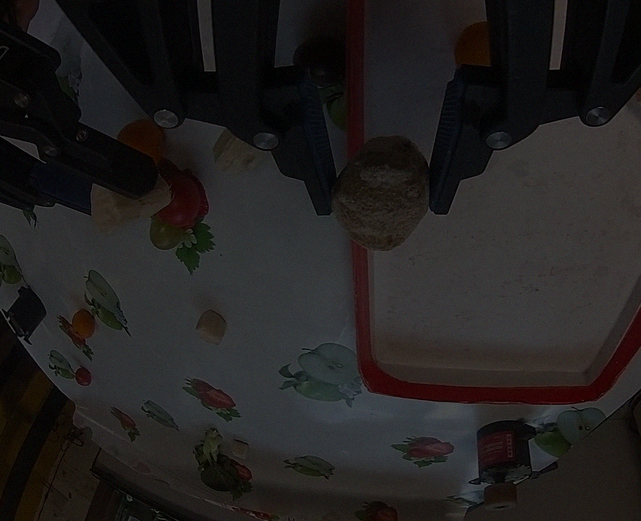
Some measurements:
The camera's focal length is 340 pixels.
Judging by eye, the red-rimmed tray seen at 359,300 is 20.2 centimetres from the camera.
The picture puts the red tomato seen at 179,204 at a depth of 20.0 centimetres.
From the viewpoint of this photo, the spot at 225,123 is 7.9 centimetres away.
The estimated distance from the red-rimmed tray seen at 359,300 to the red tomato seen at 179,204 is 12.8 centimetres.
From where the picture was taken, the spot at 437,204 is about 10.9 centimetres away.
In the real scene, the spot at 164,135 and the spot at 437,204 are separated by 18.4 centimetres, point to point.
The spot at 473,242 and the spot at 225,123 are 15.8 centimetres apart.
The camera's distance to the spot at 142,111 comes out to 19.3 centimetres.
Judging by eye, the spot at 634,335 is 16.0 centimetres from the camera.
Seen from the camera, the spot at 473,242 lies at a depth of 18.5 centimetres.
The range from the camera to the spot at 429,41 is 13.3 centimetres.
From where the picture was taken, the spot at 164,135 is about 20.0 centimetres away.
